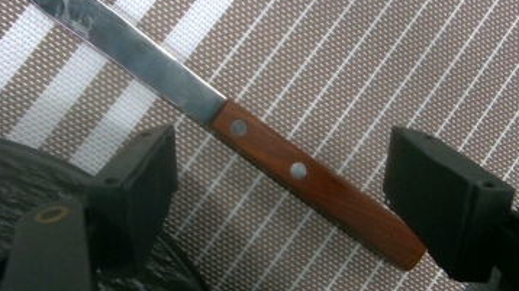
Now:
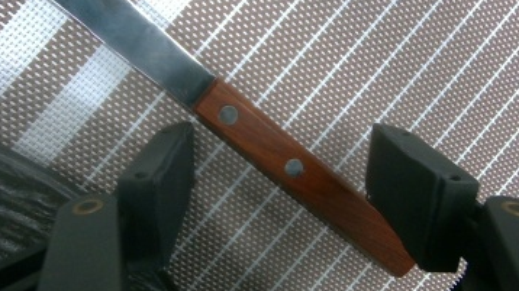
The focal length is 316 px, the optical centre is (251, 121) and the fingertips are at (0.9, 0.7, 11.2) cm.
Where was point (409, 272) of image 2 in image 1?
[418, 266]
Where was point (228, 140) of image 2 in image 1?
[239, 151]
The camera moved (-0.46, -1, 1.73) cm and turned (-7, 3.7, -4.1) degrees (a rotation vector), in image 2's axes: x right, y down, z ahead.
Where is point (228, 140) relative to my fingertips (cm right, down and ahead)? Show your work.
Match in image 1: (239, 151)
Lens distortion: small
With the camera's turn undone = (239, 151) rotated by (7, -3.7, 4.1) degrees = (218, 111)
Disparity in y = 111 - 140 = -29 px
Pixels from centre = 111 - 121 = -10 px
Depth = (focal length * move down - pixels from centre * move ahead) / disparity = (316 * (-1) - (-10) * 1.73) / (-29) = (-316 - (-17.3)) / (-29) = -298.7 / (-29) = 10.3 cm
Right of the camera = (x - centre x) * depth / focal length = (228 - 251) * 10.3 / 316 = -0.7 cm
Down from the camera = (y - centre y) * depth / focal length = (140 - 121) * 10.3 / 316 = 0.6 cm
From the fingertips = (right, down, depth) - fingertips = (-0.7, 0.6, 10.3) - (0.9, 0.7, 11.2) = (-1.6, -0.1, -0.9) cm
Between the fingers? yes
